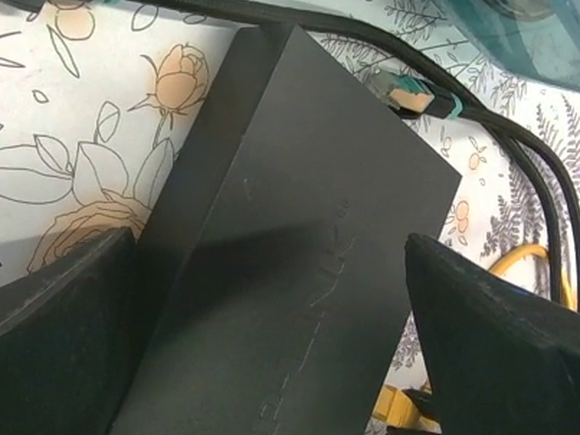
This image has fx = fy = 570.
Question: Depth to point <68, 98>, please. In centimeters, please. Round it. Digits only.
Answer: 13

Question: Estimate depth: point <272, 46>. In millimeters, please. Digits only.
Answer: 146

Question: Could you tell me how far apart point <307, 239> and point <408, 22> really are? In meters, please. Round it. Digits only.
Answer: 0.11

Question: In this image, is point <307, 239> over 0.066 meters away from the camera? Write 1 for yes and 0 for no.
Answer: 1

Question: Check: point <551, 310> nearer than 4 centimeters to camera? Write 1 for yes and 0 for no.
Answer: 0

